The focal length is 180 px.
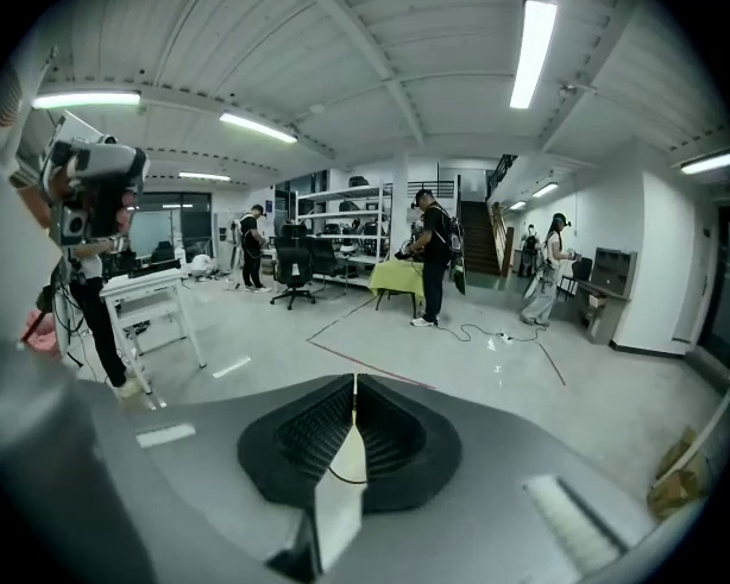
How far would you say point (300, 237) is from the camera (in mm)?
2245

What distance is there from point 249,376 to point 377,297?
2.255m

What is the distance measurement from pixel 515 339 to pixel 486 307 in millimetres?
1052

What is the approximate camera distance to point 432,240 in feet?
6.168

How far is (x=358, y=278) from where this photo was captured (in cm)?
358.9

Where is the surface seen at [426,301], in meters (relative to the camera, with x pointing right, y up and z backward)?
(0.730, -0.114, -2.093)

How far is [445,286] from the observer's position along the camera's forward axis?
11.877 feet

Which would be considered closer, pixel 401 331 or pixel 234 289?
pixel 401 331

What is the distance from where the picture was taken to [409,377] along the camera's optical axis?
4.334 ft

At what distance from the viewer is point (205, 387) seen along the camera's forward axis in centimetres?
97.8

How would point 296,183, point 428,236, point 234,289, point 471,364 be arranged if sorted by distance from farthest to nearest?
point 296,183, point 234,289, point 428,236, point 471,364

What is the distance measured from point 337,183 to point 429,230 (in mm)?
5394

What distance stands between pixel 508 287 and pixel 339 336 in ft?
10.796

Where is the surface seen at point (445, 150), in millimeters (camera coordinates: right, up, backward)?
(1442, 2503, -2565)

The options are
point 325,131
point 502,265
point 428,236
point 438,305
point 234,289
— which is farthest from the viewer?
point 502,265

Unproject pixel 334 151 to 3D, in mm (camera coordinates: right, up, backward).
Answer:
(-651, 3100, -3347)

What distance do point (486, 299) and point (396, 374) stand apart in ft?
8.019

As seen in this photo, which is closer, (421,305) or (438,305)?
(438,305)

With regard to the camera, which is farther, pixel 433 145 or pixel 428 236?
pixel 433 145

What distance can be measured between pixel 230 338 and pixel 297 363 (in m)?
0.911

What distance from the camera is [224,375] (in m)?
1.141

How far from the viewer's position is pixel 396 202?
10.577 feet

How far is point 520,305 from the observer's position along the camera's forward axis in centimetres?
257.2
